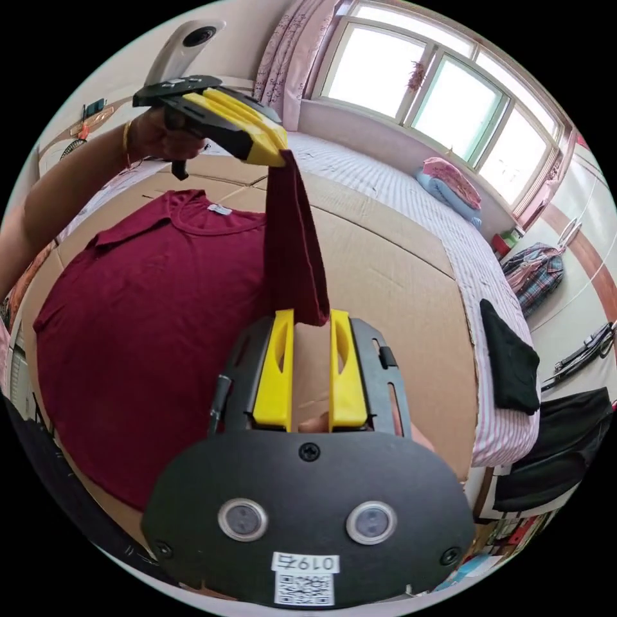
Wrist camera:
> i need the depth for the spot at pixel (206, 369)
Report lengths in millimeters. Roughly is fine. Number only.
225
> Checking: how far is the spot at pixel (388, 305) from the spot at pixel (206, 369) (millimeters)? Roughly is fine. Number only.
379
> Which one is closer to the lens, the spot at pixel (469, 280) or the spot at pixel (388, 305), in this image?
spot at pixel (388, 305)
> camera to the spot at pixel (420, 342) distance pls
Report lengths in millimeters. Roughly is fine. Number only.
353
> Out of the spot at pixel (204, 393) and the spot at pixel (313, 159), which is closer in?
spot at pixel (204, 393)
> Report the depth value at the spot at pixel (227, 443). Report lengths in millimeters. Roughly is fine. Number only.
45
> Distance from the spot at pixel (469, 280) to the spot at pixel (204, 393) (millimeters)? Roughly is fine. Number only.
1019
